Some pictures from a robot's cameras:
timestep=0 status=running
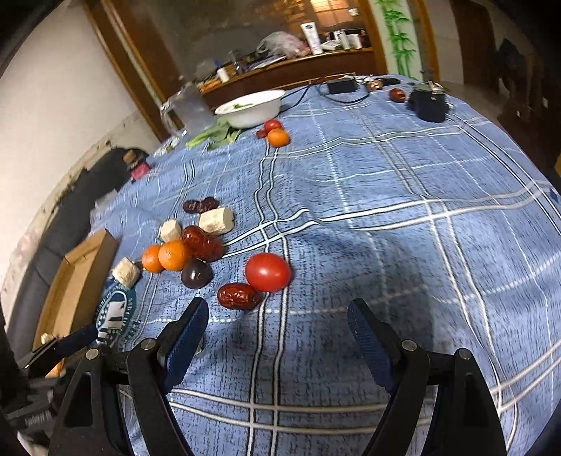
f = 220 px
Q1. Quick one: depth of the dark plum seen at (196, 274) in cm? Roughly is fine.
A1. 18

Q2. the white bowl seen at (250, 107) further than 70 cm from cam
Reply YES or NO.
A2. NO

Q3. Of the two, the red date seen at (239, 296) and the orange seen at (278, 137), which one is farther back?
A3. orange

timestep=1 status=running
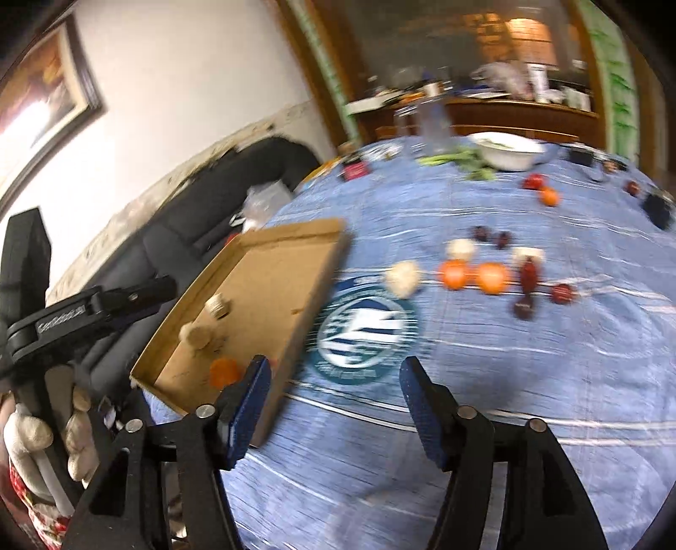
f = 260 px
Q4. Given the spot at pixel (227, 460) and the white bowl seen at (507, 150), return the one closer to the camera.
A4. spot at pixel (227, 460)

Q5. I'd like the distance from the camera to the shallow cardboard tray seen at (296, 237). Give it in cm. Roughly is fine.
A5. 40

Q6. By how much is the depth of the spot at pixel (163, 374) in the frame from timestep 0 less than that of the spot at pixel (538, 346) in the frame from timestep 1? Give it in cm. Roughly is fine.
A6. 10

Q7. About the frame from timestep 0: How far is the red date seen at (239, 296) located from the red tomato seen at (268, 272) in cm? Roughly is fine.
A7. 3

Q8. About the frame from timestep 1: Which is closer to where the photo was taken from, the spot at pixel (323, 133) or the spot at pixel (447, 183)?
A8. spot at pixel (447, 183)

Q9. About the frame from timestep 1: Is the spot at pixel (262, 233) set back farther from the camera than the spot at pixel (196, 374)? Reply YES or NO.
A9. YES

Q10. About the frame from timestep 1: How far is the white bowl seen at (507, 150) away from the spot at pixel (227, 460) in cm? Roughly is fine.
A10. 52

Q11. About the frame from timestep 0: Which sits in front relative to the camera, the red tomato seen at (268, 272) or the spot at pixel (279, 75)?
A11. red tomato seen at (268, 272)

